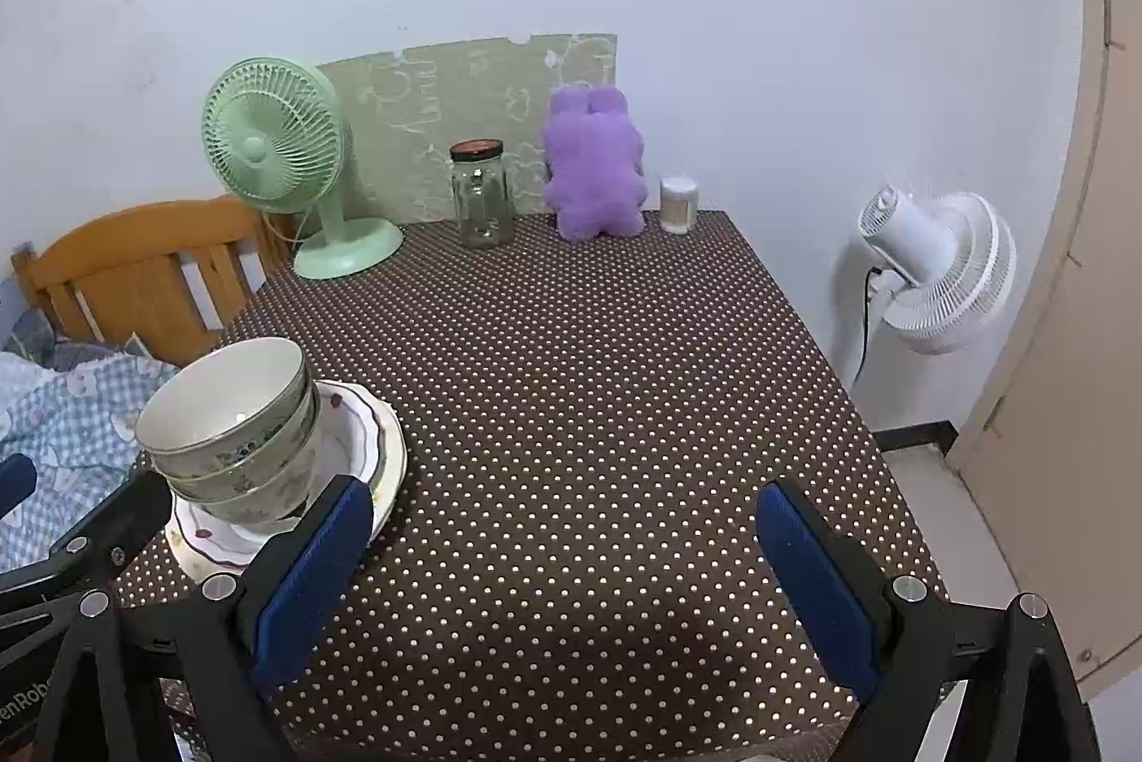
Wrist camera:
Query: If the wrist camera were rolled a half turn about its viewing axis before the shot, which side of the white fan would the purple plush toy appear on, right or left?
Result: Right
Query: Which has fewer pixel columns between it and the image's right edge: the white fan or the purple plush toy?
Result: The white fan
